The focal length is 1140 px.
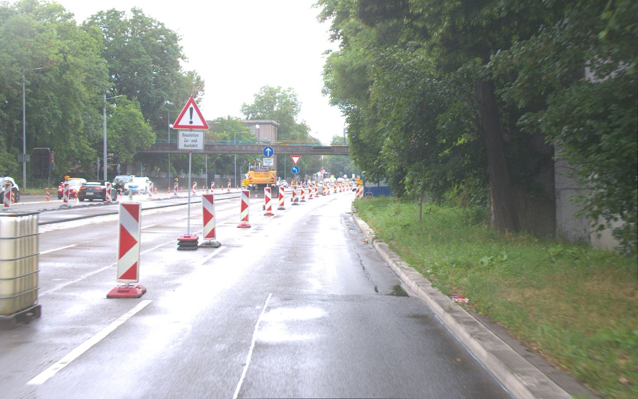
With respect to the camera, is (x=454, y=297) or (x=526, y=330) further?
(x=454, y=297)

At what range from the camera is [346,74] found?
5401cm

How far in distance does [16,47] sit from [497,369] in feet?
242

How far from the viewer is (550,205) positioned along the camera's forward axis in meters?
24.7

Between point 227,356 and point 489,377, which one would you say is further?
point 227,356

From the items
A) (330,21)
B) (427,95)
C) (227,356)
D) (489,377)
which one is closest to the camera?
(489,377)

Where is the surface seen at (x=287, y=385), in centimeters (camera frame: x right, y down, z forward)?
(-23, 145, 875)

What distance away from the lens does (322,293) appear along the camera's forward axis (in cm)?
1589

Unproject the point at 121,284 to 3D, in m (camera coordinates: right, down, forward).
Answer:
(-2.94, 1.33, 17.14)

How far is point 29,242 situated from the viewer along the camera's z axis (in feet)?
39.3

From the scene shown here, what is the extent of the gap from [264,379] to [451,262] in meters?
8.34

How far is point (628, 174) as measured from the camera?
11452 millimetres

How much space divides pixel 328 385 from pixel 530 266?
23.5 ft

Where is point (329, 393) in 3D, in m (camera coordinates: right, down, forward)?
(0.09, 1.44, 8.34)

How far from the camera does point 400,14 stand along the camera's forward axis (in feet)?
78.3

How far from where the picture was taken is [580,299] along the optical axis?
11990 mm

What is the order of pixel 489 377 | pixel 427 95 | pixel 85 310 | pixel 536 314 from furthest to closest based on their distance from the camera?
pixel 427 95
pixel 85 310
pixel 536 314
pixel 489 377

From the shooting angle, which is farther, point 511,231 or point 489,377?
point 511,231

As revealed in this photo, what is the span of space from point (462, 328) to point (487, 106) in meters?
12.7

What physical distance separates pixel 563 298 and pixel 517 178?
11.7 m

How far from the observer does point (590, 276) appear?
1469cm

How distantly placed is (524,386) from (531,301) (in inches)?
171

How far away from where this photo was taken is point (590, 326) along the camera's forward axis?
9.91m
